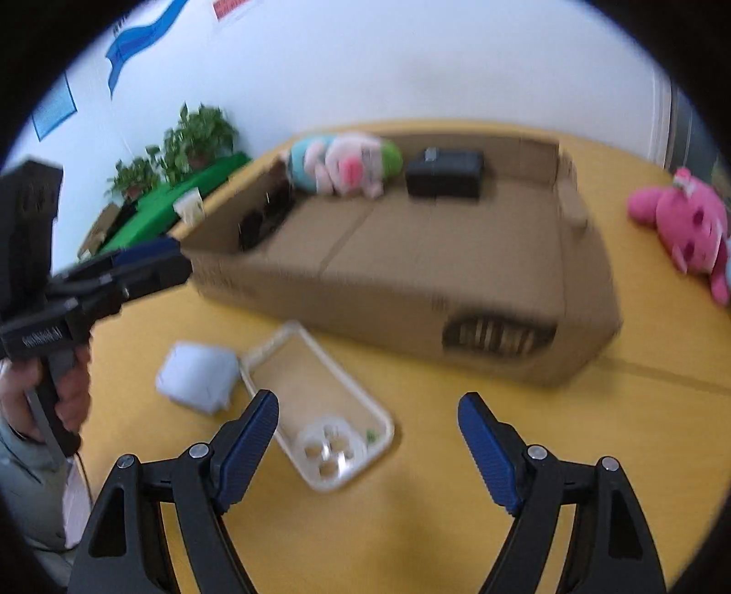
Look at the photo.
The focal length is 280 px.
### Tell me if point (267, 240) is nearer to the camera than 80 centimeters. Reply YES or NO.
YES

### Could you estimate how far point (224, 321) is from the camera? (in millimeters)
301 millimeters

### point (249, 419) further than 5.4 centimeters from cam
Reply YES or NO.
YES

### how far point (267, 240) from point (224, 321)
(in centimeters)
14 centimeters

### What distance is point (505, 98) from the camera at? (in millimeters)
557 millimeters

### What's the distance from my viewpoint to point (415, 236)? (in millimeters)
308 millimeters

